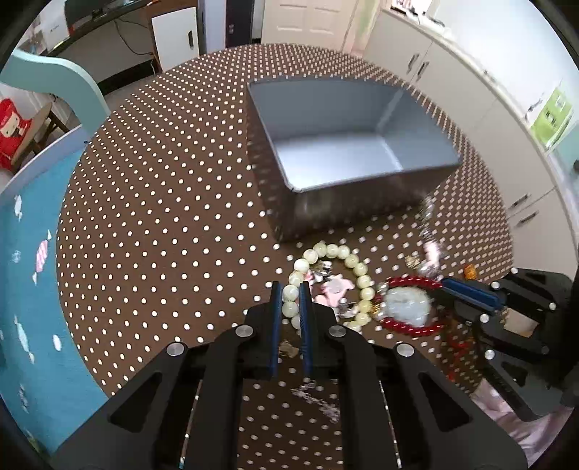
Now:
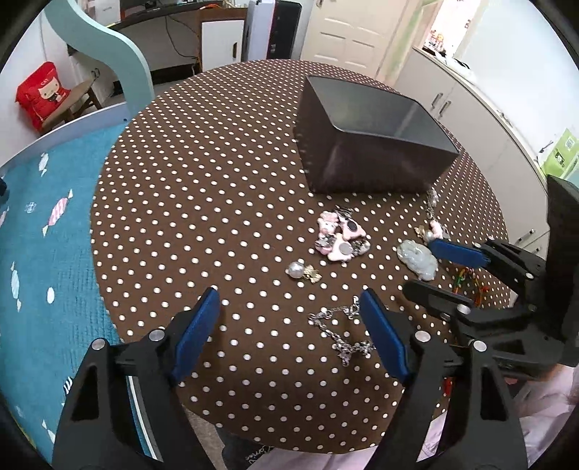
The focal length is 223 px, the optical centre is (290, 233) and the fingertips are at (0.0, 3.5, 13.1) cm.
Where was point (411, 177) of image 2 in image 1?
[400, 192]
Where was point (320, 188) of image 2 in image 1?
[287, 236]
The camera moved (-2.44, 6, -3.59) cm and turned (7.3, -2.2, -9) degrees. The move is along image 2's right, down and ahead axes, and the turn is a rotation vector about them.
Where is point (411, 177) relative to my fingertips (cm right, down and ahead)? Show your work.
Same point in image 1: (400, 192)
Lens distortion: too large to triangulate
Estimated depth ≈ 18.4 cm
Right of the camera ≈ 11.4 cm
Down from the camera ≈ -5.3 cm
Offset = (right, down, depth) − fingertips = (11.4, -5.3, 18.4) − (0.0, 3.5, 13.1) = (11.4, -8.8, 5.3) cm
Would the fingertips close on that exact spot? no
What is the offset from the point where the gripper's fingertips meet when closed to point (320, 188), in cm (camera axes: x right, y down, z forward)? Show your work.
Same point in image 1: (287, 236)
Lens distortion: small
Without the rotation = (287, 236) rotated by (-7.3, 2.2, 9) degrees = (293, 265)
Shift in y = 265 − 188 = 77 px
Pixels from centre = 265 − 233 = 32 px
Depth = (focal length × move down − pixels from centre × move ahead) / shift = (223 × 6 − 32 × (-3.59)) / 77 = (1338 − (-114.88)) / 77 = 1452.88 / 77 = 18.9 cm
Right of the camera ≈ 2.6 cm
Down from the camera ≈ -4.0 cm
Offset = (right, down, depth) − fingertips = (2.6, -4.0, 18.9) − (0.0, 3.5, 13.1) = (2.6, -7.5, 5.8) cm
Would the fingertips close on that exact spot? no
